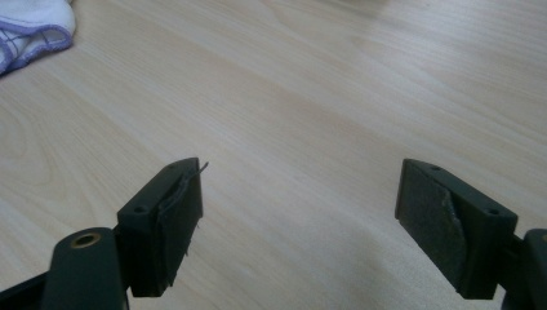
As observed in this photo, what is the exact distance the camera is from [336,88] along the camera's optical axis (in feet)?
0.58

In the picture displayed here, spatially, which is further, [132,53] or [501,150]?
[132,53]

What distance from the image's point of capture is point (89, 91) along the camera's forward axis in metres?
0.19

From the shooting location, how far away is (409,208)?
89 millimetres

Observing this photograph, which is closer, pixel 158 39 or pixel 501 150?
pixel 501 150

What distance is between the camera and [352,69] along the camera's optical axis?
7.21 inches

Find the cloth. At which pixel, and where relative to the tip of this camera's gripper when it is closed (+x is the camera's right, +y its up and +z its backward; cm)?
(32,29), offset (-18.6, 9.9, -9.3)

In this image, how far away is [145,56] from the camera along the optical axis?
204 mm

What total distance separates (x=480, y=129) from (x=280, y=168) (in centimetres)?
11.2

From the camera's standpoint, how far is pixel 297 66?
0.19 meters

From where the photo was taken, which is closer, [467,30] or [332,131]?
[332,131]

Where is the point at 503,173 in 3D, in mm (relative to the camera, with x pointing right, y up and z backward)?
(116, -9, -140)

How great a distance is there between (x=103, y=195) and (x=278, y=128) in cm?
10.2

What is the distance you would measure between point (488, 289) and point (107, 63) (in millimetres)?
241

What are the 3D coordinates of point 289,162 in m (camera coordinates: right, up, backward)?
(0.009, -0.004, -0.152)

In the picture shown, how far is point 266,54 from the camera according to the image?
19.5cm

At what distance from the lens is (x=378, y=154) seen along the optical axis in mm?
150

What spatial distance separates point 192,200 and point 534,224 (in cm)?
15.0
